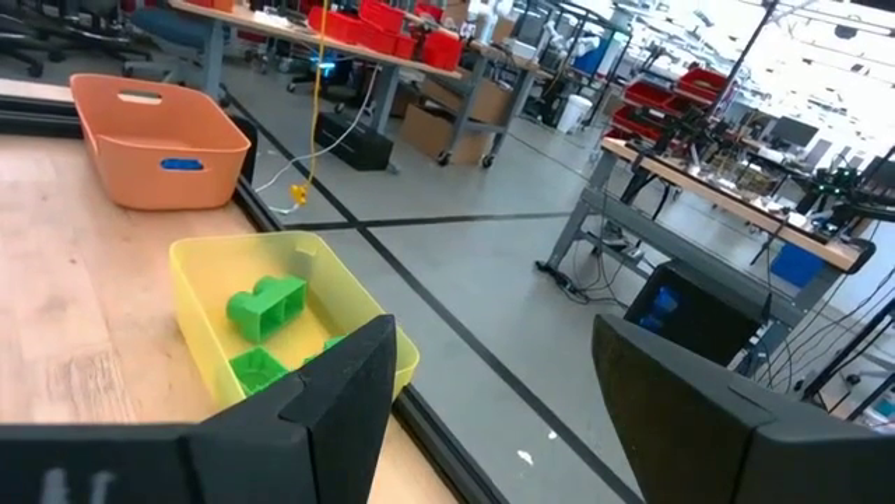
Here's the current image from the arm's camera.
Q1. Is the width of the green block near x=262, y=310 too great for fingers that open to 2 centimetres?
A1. yes

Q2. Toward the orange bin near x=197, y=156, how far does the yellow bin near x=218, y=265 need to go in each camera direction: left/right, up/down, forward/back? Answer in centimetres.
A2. left 6.7, up 11.0, forward 8.7

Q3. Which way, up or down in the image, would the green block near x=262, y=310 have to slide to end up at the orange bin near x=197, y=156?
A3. up

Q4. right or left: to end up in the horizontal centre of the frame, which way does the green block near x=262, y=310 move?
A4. right

